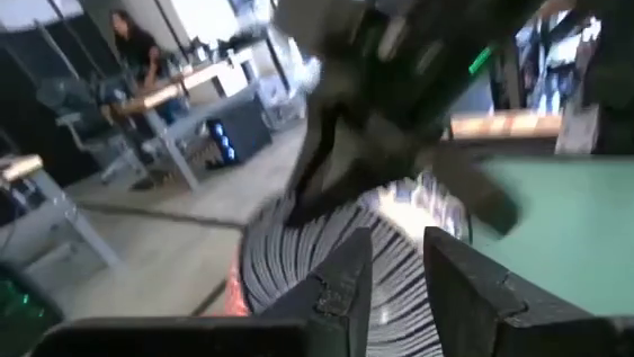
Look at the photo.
In the image from the wrist camera, what shift lines the gripper up on the striped bowl at pixel [288, 256]? [centimetres]
Answer: 5.7 cm to the left / 6.6 cm down
In the direction the gripper is pointing, how far off is the striped bowl at pixel [288, 256]? [centimetres]
Answer: around 9.9 cm
